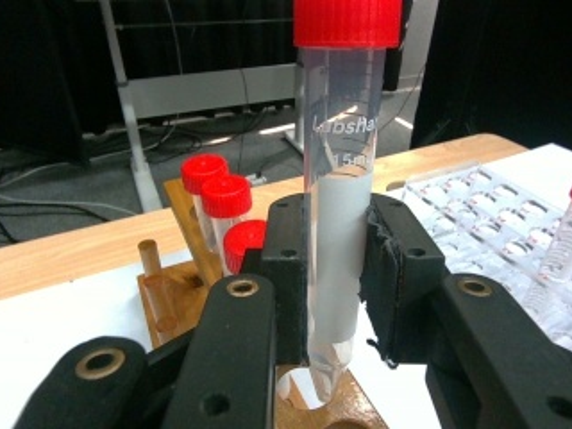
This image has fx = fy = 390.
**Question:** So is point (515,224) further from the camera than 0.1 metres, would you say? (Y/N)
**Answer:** Y

